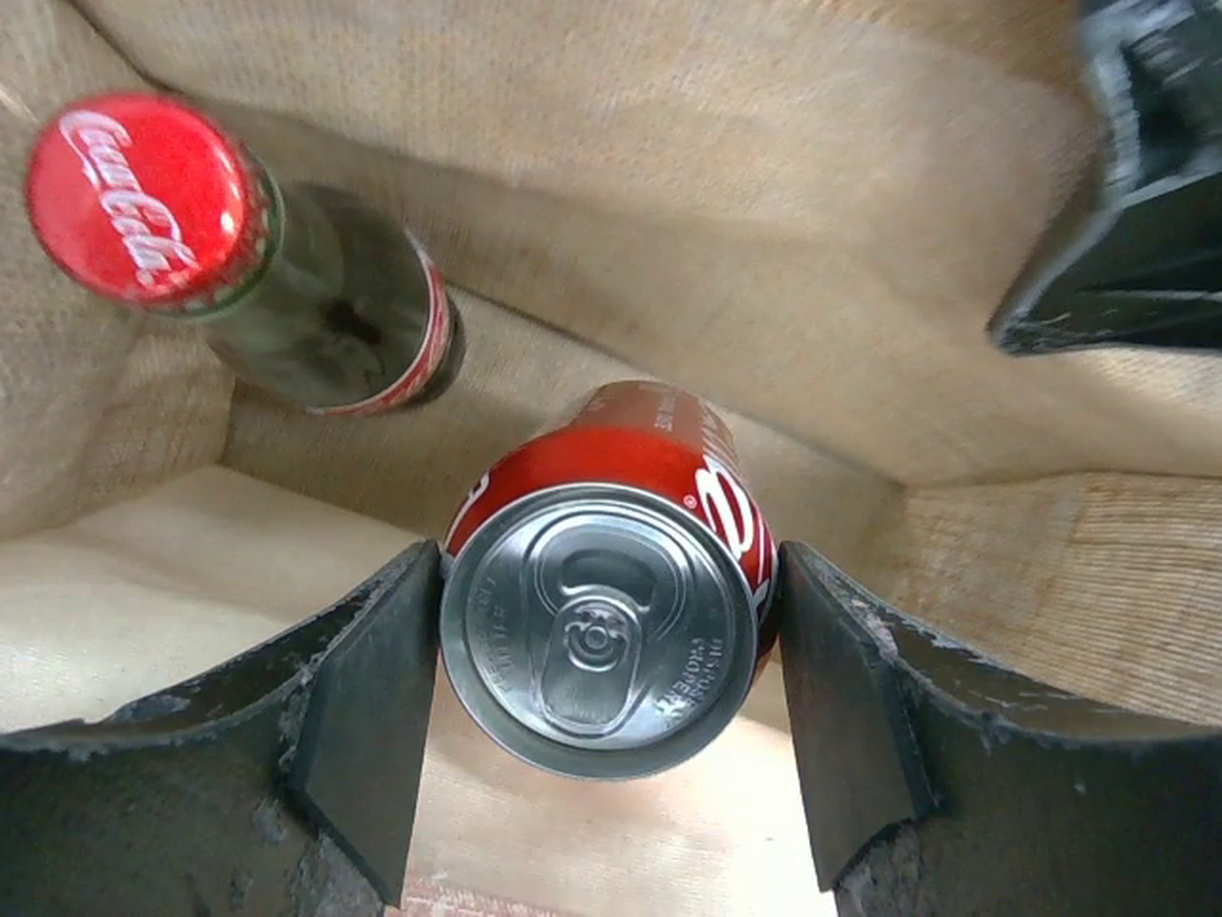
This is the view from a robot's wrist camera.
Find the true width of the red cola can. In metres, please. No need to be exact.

0.06 m

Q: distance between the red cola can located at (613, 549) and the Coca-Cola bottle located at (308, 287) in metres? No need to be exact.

0.07 m

